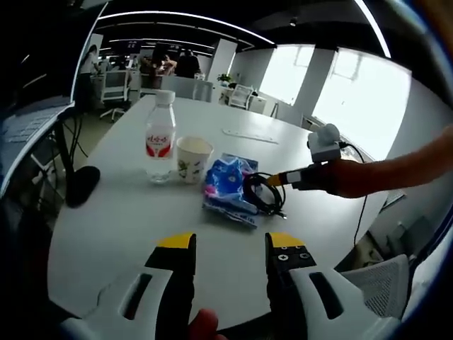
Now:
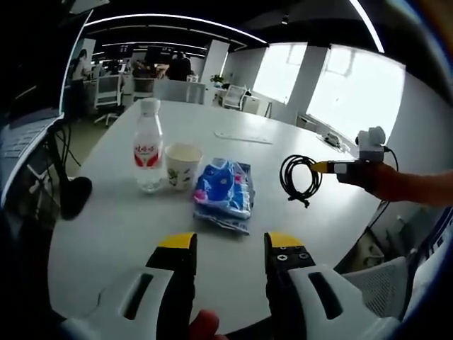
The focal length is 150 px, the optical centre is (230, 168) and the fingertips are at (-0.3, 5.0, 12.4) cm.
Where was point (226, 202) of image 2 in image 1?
[235, 195]
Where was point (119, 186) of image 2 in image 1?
[127, 176]
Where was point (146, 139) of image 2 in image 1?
[159, 129]
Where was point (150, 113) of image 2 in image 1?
[165, 104]
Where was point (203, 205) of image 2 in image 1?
[212, 199]
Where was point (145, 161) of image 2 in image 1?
[157, 151]
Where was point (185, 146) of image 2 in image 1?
[196, 140]
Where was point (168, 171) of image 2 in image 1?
[178, 162]
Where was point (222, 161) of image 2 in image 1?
[231, 158]
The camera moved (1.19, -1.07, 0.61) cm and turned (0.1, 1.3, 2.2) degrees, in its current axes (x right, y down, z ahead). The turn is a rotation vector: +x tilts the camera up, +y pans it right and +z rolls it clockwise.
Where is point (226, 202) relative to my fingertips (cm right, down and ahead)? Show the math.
Match in image 1: (235, 195)
Lens distortion: small
Without the rotation = (235, 195) rotated by (-0.1, -1.3, -2.2) degrees = (233, 195)
Parallax in x = 233 - 226 = 7 px, too small to triangulate
Estimated depth ≈ 24.2 cm
Right of the camera ≈ -0.8 cm
Down from the camera ≈ 5.5 cm
Offset = (right, down, depth) - fingertips = (-0.8, 5.5, 24.2) - (-0.3, 5.0, 12.4) = (-0.5, 0.5, 11.8) cm
Is that point where the fingertips would close? no
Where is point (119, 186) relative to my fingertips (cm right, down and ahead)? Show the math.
Match in image 1: (127, 176)
Lens distortion: too large to triangulate
Estimated depth ≈ 24.5 cm
Right of the camera ≈ -23.1 cm
Down from the camera ≈ 3.7 cm
Offset = (right, down, depth) - fingertips = (-23.1, 3.7, 24.5) - (-0.3, 5.0, 12.4) = (-22.8, -1.3, 12.1) cm
Is that point where the fingertips would close? no
